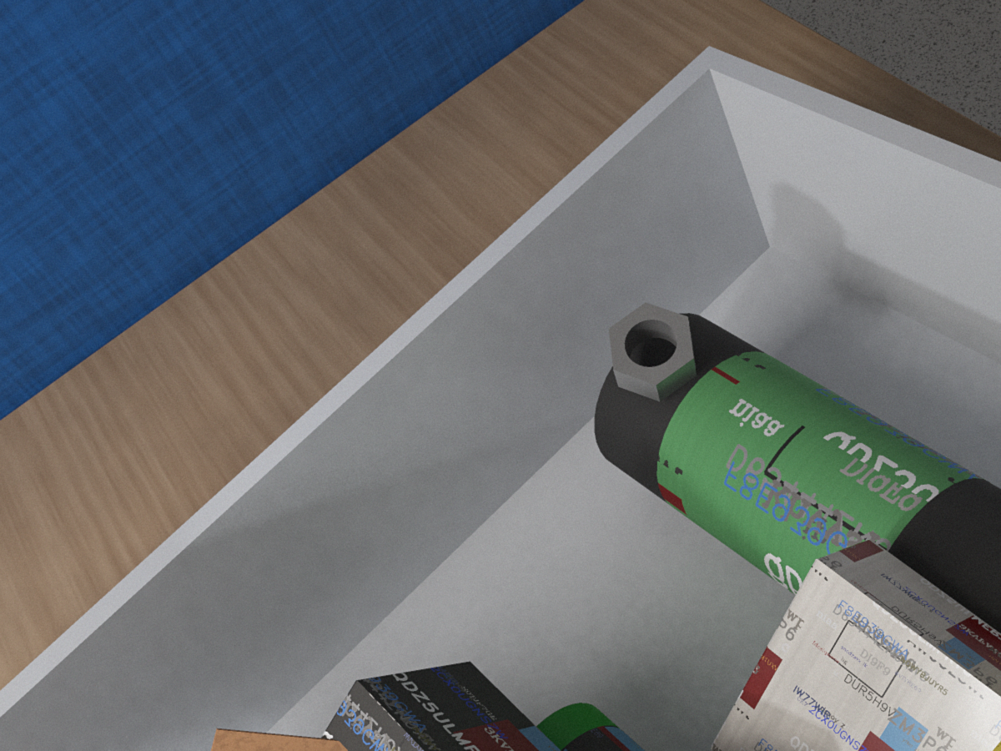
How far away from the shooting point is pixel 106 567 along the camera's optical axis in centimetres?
76.5

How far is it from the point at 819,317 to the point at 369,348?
244 millimetres

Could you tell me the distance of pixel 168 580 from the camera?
584mm

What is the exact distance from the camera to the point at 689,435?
1.923ft

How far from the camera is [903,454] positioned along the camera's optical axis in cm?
54.3

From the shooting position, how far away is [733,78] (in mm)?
638

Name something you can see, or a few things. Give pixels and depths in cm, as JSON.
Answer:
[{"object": "nut", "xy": [644, 330], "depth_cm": 59.9}]

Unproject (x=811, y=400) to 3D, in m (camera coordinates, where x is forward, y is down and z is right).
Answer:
(0.574, 0.010, 0.121)

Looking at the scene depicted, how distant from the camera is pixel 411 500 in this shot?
0.651m

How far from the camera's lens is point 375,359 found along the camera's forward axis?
2.001ft

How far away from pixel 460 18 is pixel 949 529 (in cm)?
50.2

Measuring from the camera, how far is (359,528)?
638 millimetres

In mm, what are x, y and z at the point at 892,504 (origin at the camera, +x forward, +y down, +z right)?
(526, 46, 140)

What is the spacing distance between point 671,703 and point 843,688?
12.9 centimetres

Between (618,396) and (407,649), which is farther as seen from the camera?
(407,649)

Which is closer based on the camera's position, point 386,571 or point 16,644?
point 386,571

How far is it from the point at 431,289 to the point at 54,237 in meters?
0.220

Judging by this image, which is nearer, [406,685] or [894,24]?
[406,685]
